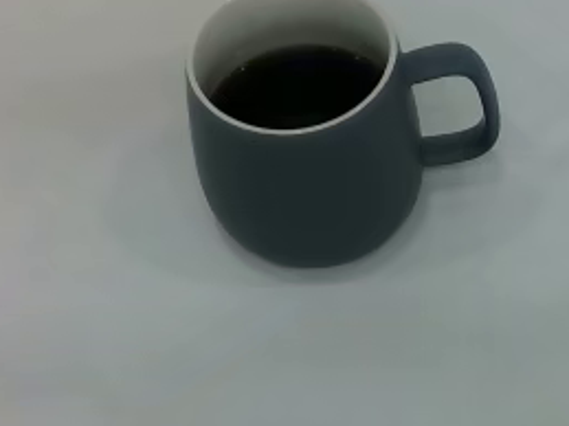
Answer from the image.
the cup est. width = 103 millimeters
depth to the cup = 515 millimeters
